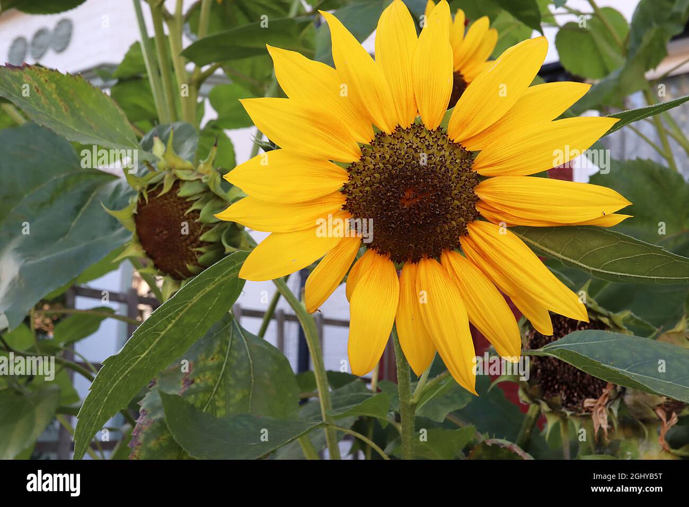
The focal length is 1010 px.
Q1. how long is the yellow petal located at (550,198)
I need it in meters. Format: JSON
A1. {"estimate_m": 0.056}

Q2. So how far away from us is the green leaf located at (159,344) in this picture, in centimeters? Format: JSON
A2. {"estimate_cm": 39.8}

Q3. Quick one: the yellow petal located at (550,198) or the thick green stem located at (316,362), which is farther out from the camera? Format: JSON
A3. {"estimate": "thick green stem"}

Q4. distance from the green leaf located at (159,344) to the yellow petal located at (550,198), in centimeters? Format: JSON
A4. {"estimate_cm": 16.1}

